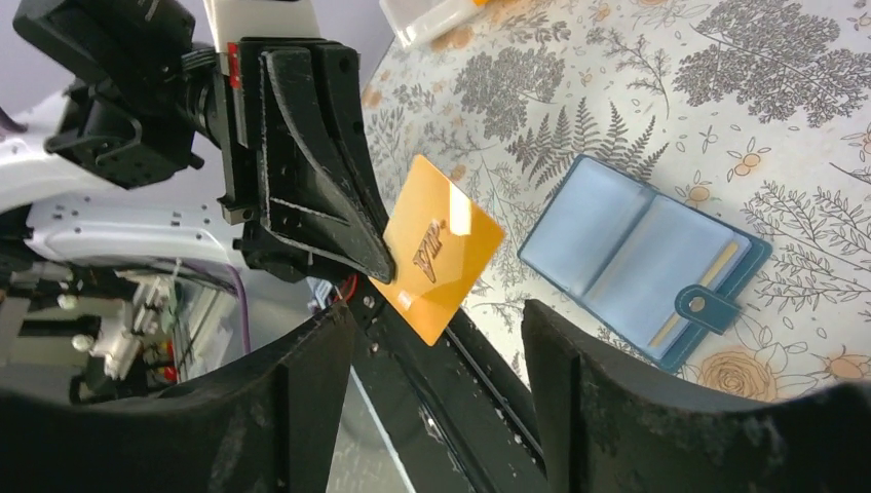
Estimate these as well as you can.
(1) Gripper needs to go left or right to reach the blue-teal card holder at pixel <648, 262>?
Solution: Aligning the TCP with the blue-teal card holder at pixel <648, 262> requires a shift to the right.
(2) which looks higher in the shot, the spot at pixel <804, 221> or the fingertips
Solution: The spot at pixel <804, 221> is higher in the shot.
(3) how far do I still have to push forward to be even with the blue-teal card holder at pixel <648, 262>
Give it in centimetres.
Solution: Projected onto the approach axis, the distance from the fingertips to the blue-teal card holder at pixel <648, 262> comes to 11.1 centimetres.
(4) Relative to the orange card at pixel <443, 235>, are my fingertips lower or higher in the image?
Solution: The fingertips are lower in the image.
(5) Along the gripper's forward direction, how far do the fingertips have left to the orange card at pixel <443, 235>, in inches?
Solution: The axial distance from the jaws to the orange card at pixel <443, 235> is 1.9 inches.
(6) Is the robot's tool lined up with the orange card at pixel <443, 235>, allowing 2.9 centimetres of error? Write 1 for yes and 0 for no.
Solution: 1
